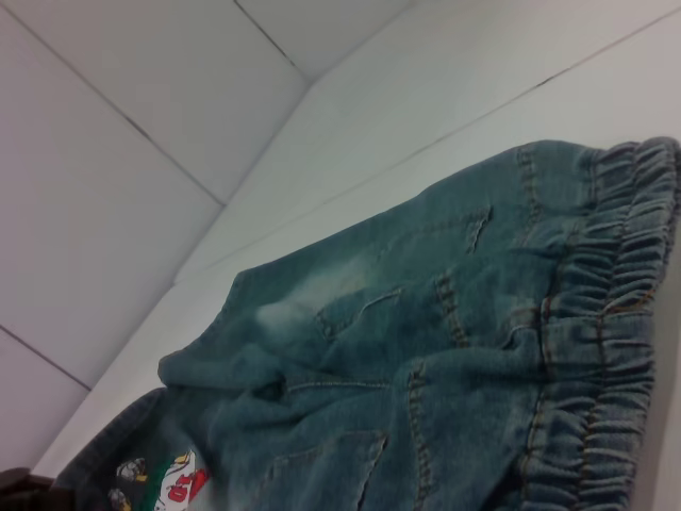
Distance from camera to pixel (90, 161) minus distance to pixel (334, 179): what is it (mm)?
=> 244
For pixel (283, 147) and pixel (20, 96), which is farther from the camera?
=> pixel (283, 147)
Between pixel (72, 437) and pixel (249, 372), what's the distance (mm)?
=> 455
Work out how far pixel (87, 101) is from pixel (90, 161). Give it in mm.
=> 100
Where along the depth axis is pixel (87, 101), counting from the camera (mm)?
=> 1035
